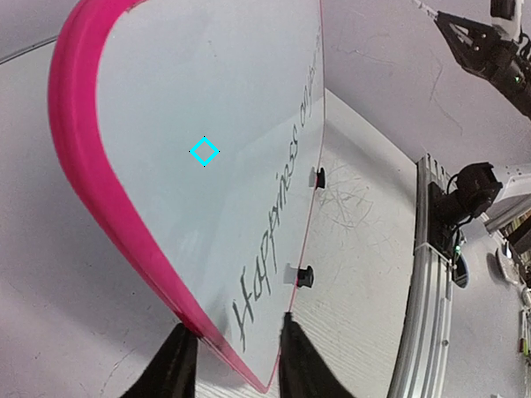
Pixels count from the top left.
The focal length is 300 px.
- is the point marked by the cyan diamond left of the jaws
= yes
